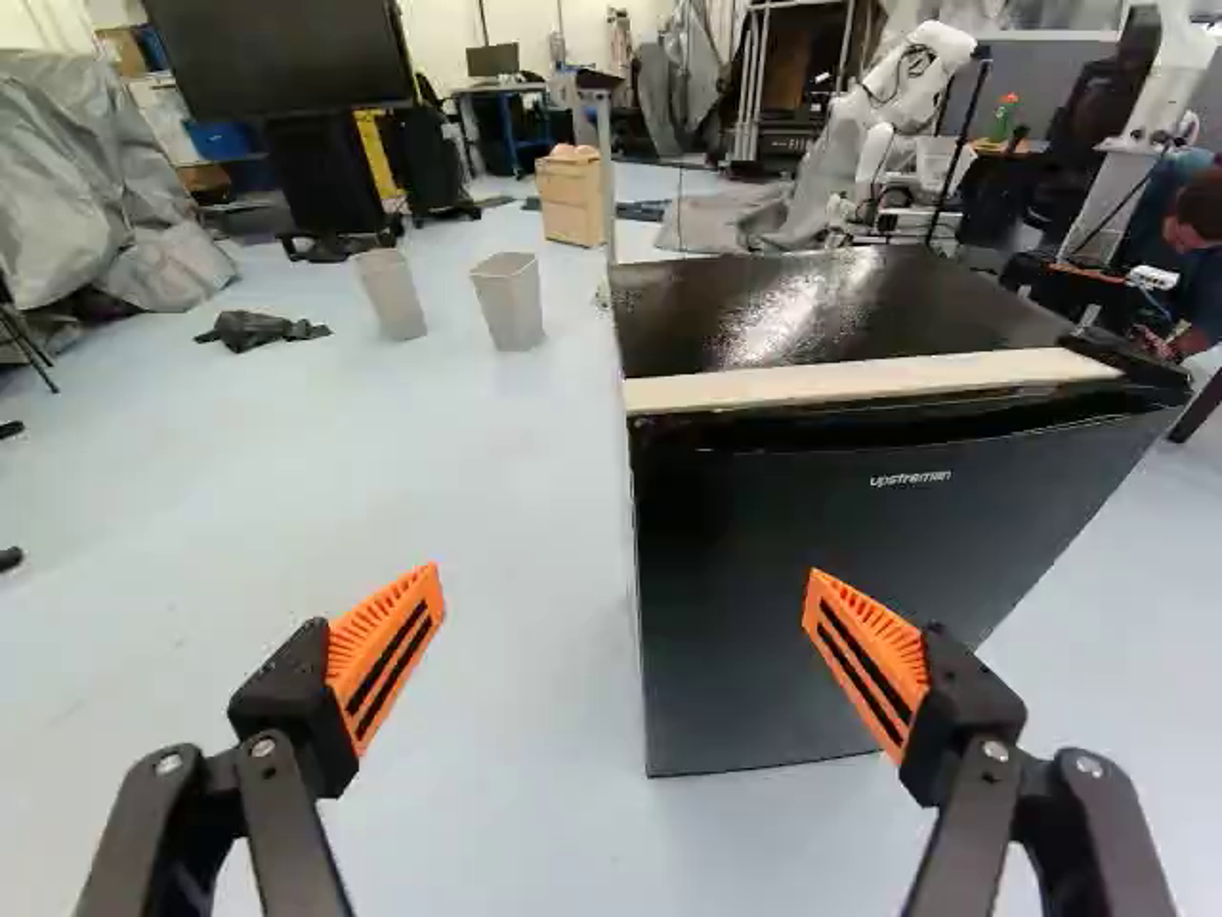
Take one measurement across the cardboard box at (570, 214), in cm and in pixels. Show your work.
Actual size ≈ 62.8 cm
Edges: (568, 160), (572, 244)
Size in the image = √((572 − 568)² + (244 − 160)²) = 84 px
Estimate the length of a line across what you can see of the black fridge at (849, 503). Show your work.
Actual size ≈ 46.1 cm
Edges: (637, 521), (1119, 482)
Size in the image = √((1119 − 637)² + (521 − 482)²) = 484 px
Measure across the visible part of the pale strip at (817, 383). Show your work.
Actual size ≈ 42.3 cm
Edges: (625, 398), (1097, 362)
Size in the image = √((1097 − 625)² + (398 − 362)²) = 473 px
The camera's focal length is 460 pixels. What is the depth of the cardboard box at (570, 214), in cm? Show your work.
Distance = focal length × actual size / size in the image = 460 × 62.8 / 84 = 343.9 cm
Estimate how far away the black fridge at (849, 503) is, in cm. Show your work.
Distance = focal length × actual size / size in the image = 460 × 46.1 / 484 = 43.8 cm
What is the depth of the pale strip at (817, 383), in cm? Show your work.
Distance = focal length × actual size / size in the image = 460 × 42.3 / 473 = 41.1 cm
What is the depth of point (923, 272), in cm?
57.6
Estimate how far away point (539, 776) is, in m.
0.883
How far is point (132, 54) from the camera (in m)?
2.977
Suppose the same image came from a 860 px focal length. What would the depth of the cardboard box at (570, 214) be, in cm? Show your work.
Distance = focal length × actual size / size in the image = 860 × 62.8 / 84 = 643.0 cm
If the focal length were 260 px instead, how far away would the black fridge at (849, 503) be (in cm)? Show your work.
Distance = focal length × actual size / size in the image = 260 × 46.1 / 484 = 24.8 cm
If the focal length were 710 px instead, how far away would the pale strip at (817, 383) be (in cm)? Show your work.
Distance = focal length × actual size / size in the image = 710 × 42.3 / 473 = 63.5 cm
